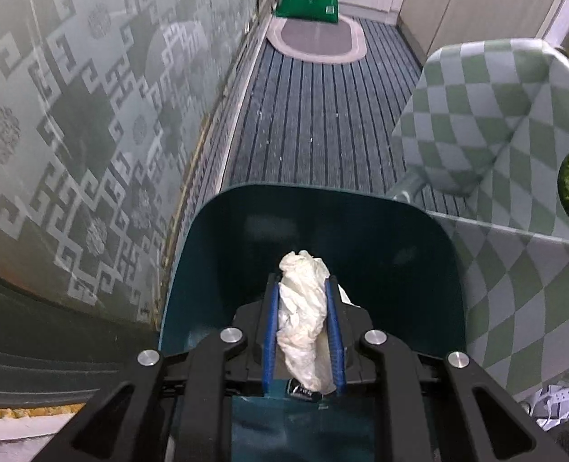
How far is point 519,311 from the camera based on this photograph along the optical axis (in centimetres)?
13.1

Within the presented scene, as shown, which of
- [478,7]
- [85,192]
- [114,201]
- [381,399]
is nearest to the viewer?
[381,399]

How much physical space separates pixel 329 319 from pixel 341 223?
17.0 cm

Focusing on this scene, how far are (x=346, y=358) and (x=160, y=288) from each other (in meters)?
0.29

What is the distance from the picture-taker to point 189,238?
0.20m

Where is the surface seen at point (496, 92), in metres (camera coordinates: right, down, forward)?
(0.166, -0.107, 0.151)

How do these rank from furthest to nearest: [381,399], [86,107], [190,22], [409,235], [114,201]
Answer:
1. [190,22]
2. [409,235]
3. [114,201]
4. [86,107]
5. [381,399]

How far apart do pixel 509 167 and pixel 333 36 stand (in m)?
0.98

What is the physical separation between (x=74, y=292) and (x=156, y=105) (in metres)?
0.20

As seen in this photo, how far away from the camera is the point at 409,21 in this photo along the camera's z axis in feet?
2.80

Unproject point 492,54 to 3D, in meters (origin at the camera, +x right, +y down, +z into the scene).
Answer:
(0.168, -0.141, 0.143)

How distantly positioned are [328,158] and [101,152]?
1.637 feet

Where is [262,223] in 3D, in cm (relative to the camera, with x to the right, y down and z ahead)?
(-2.1, -0.7, 25.9)

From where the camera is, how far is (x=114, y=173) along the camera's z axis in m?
0.20

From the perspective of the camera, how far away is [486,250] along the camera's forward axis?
0.543 ft

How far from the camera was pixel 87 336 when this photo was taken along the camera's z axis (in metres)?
0.15

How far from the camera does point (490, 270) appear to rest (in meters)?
0.17

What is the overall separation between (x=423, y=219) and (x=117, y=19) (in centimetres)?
30.7

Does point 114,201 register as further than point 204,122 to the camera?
No

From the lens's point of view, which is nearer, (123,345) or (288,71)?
(123,345)

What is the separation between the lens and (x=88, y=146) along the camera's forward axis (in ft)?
0.51

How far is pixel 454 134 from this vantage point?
0.21 metres

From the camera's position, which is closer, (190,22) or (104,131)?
(104,131)
